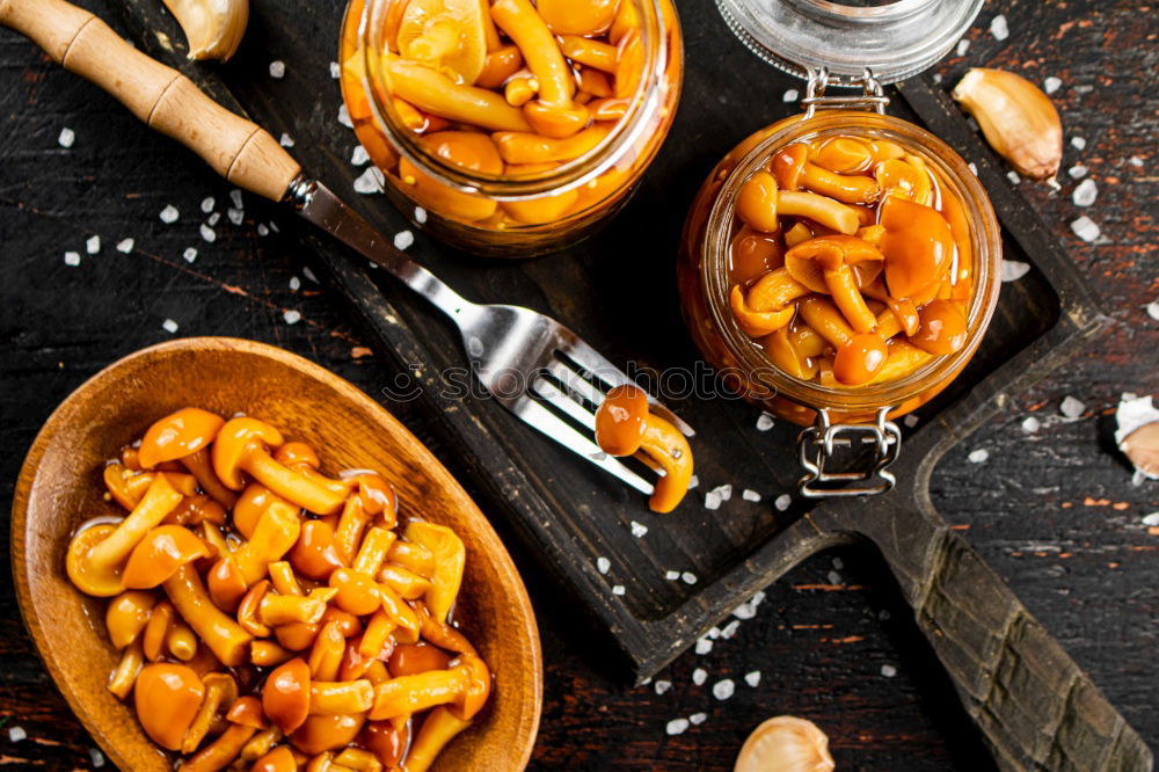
The fork has a depth from the camera of 346 mm.
The distance of the glass jar rim near (x=978, y=245) from the fork near (x=504, y=343) is about 123 mm.
Taking depth into account, the cutting board handle near (x=1014, y=668) and the mushroom cap near (x=161, y=556) are 227 mm apart.
The photo places the cutting board handle near (x=1014, y=668) at a depth of 353 mm.
The mushroom cap near (x=161, y=556) lies at roughly 324 mm from the camera.
